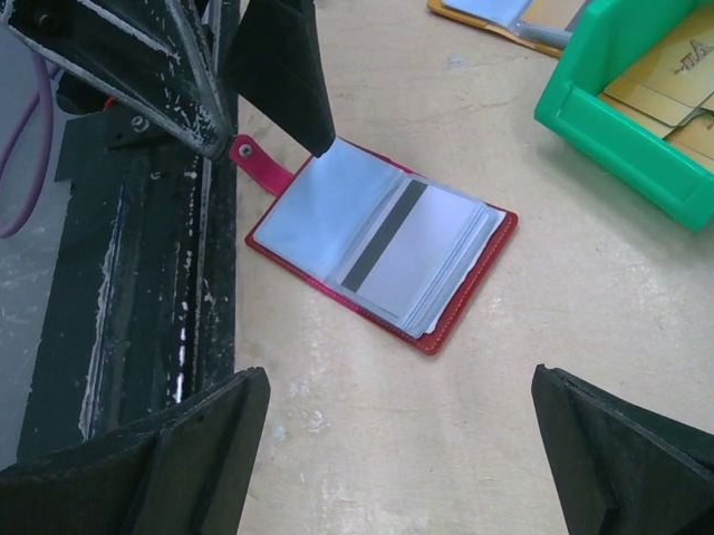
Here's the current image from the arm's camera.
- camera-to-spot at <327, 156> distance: 0.347 metres
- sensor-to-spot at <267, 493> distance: 0.281 metres
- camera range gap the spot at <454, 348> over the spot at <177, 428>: 0.187 metres
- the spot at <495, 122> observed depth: 0.336 metres
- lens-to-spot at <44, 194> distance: 0.424 metres
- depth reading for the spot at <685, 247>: 0.264 metres
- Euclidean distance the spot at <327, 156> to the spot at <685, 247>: 0.238 metres
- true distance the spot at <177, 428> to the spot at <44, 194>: 0.407 metres
